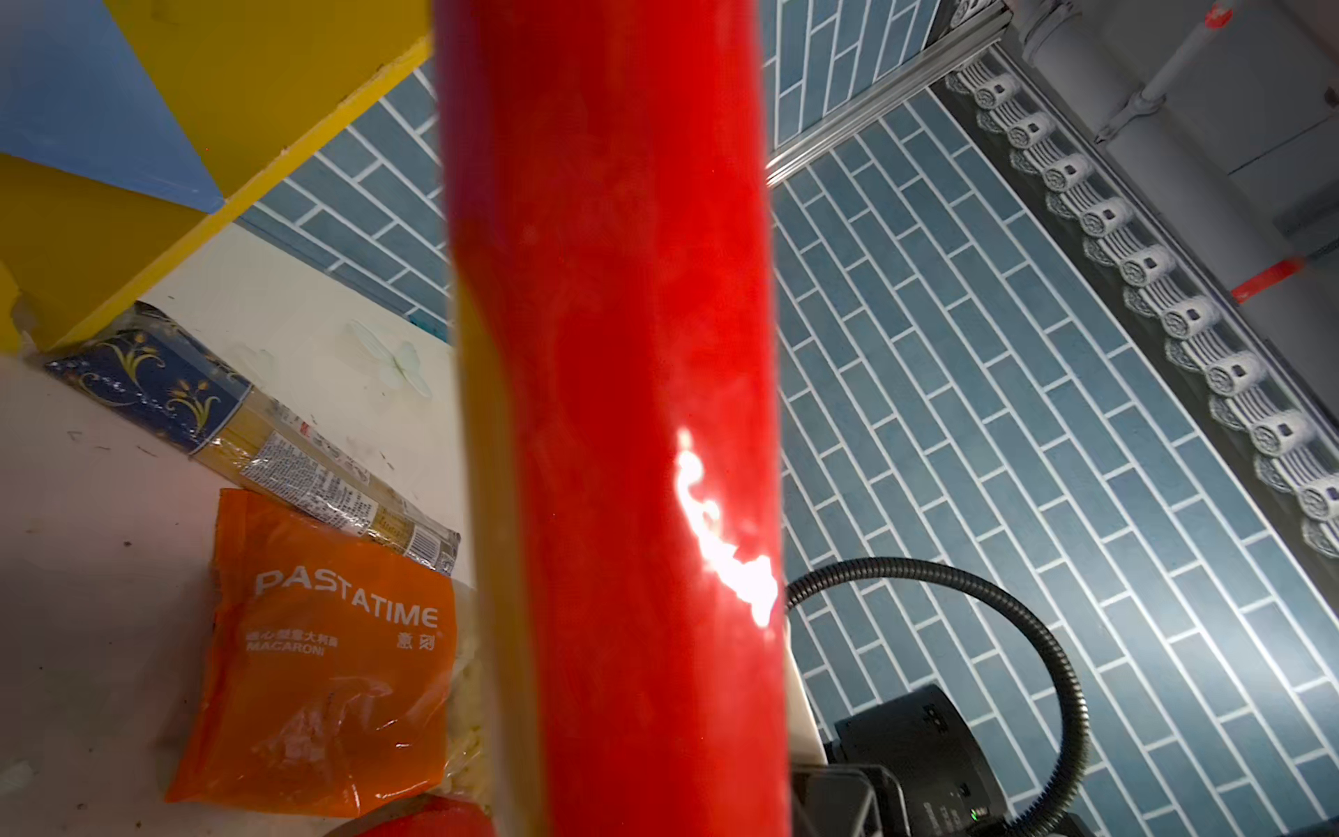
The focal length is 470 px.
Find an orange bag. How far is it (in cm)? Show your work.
Location: (318, 734)
Edges: (211, 646), (448, 689)
Span in the image = sqrt((448 - 211)^2 + (689 - 646)^2) = 241 px
Actual span ≈ 14.4 cm
Distance from the camera = focal length * actual span / span in the image = 470 * 14.4 / 241 = 28.1 cm
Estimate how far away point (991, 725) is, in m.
0.609
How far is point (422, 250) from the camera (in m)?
0.599
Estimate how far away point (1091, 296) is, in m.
0.633
